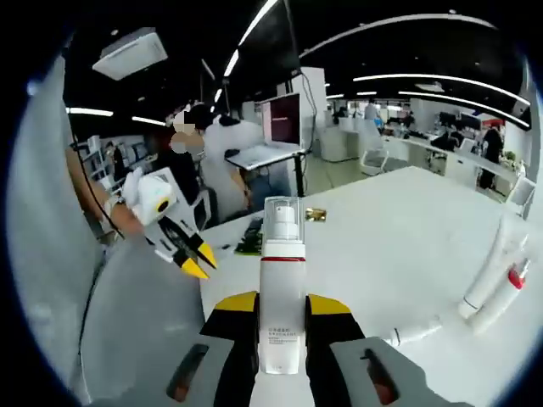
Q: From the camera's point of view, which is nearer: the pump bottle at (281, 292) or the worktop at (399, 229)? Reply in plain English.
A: It's the pump bottle.
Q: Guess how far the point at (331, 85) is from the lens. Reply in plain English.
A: The camera is 4.050 m from the point at (331, 85).
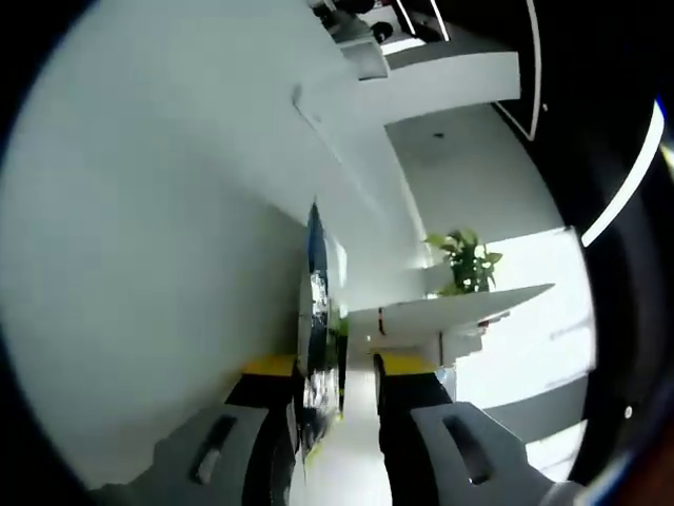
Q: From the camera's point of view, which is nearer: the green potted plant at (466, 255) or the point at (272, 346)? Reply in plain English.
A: It's the point at (272, 346).
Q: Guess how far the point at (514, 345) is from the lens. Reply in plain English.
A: The camera is 1.636 m from the point at (514, 345).
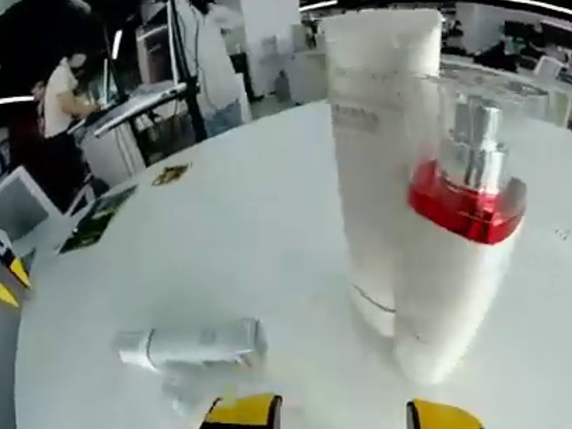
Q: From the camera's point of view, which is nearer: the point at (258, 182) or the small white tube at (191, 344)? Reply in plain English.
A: It's the small white tube at (191, 344).
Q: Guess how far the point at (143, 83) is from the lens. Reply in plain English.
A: The camera is 0.855 m from the point at (143, 83).
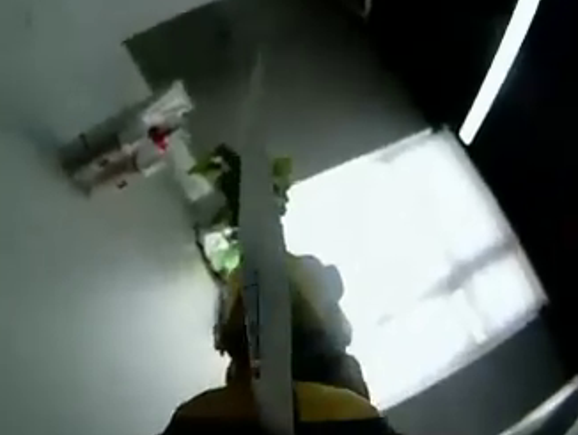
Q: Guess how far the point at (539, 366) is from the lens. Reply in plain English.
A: The camera is 2.269 m from the point at (539, 366).
